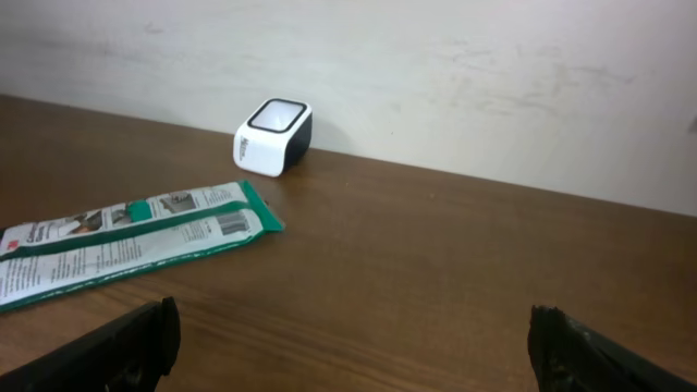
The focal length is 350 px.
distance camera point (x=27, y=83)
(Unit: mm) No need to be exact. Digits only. 768
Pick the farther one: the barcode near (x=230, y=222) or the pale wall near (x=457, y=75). pale wall
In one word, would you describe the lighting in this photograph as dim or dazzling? Dim
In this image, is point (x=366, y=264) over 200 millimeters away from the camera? yes
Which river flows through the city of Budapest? The Danube flows through Budapest.
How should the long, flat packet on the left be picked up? Grip it gently across its width.
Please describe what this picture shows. A green and white packet and a small white and black device rest on a brown wooden surface against a pale wall, with two dark gripper fingers visible at the lower edges.
